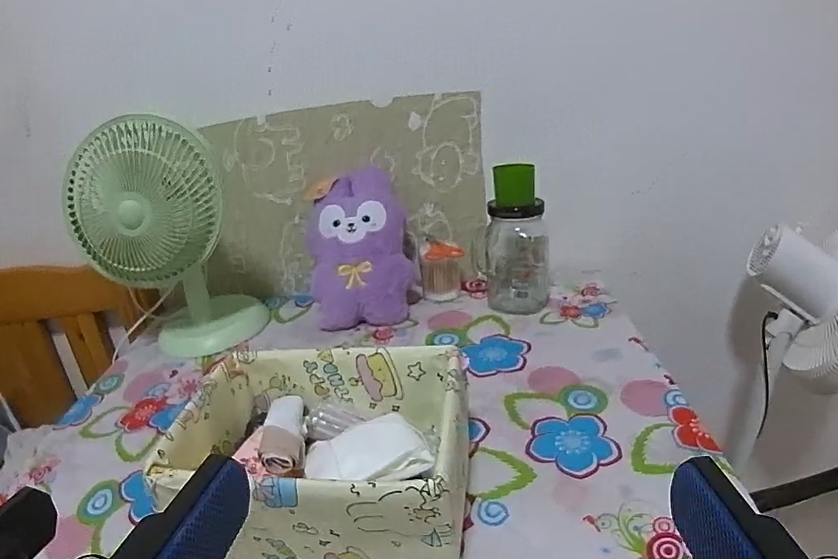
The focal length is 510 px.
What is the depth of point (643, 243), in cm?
77.1
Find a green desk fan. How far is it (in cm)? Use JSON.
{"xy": [142, 193], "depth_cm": 47.9}
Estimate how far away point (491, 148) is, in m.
0.704
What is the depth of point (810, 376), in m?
0.625
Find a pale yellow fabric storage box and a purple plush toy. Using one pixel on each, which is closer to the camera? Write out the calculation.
Pale yellow fabric storage box: at (395, 530), depth ≈ 26.8 cm
Purple plush toy: at (363, 275), depth ≈ 63.0 cm
Compare the depths: 26.8 < 63.0
Answer: pale yellow fabric storage box
